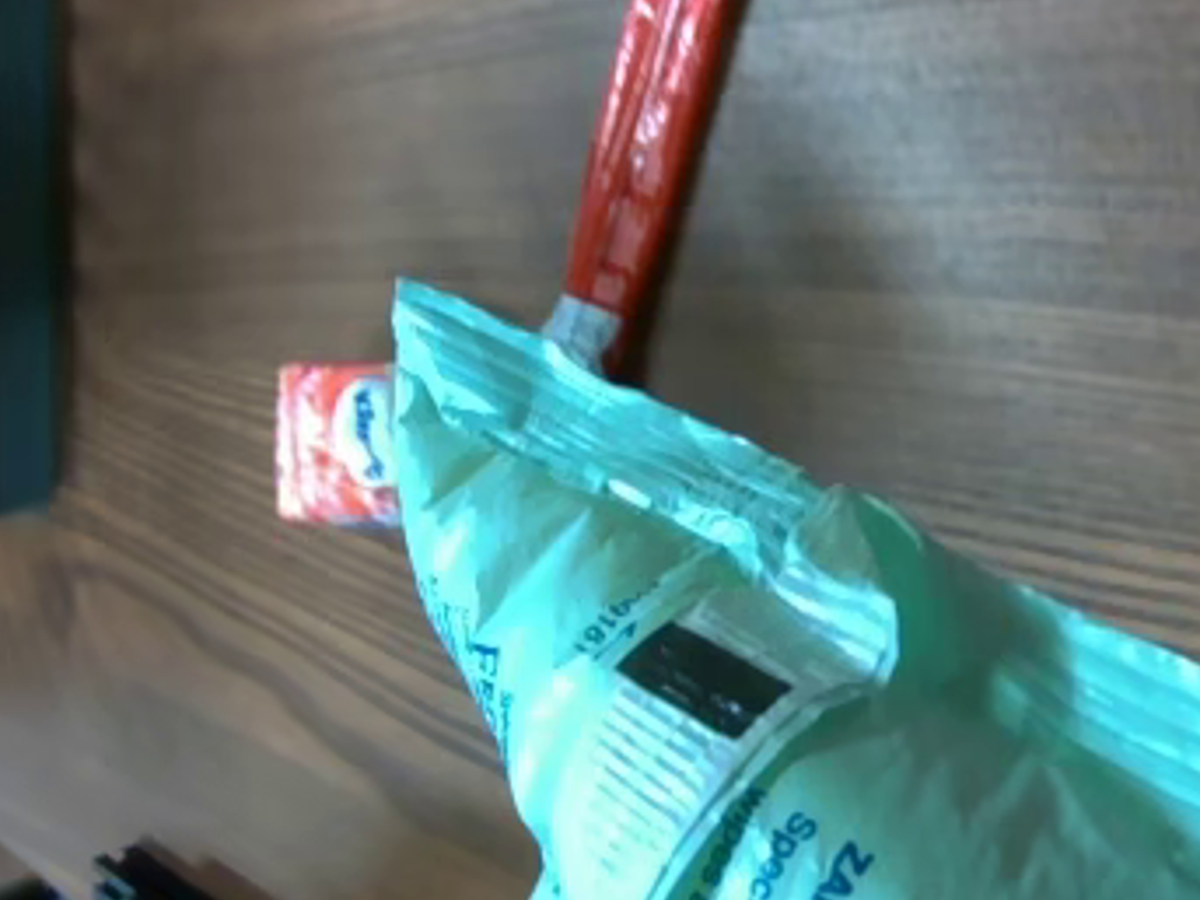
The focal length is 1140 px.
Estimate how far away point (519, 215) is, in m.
0.339
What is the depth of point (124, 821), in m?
0.539
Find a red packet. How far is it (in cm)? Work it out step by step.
Pixel: (337, 397)
Edges: (337, 365), (337, 523)
Span in the image = 523 − 365 = 158 px
Physical span ≈ 4.8 cm
Depth = focal length × physical span ÷ span in the image = 1140 × 4.8 ÷ 158 = 34.6 cm
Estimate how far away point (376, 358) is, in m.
0.387
